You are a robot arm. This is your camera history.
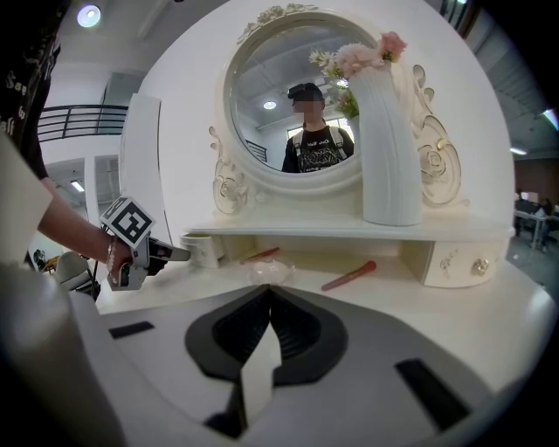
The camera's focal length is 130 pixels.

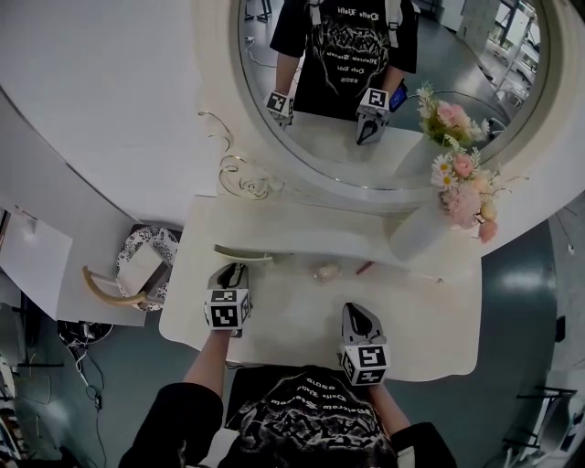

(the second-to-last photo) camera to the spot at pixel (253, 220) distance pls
34.4cm.
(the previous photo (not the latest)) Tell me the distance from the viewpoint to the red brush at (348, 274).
19.4cm.
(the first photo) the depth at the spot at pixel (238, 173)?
36.1cm.
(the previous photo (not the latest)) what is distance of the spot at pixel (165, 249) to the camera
21.4cm.
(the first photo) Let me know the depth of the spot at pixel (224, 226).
28.6cm.
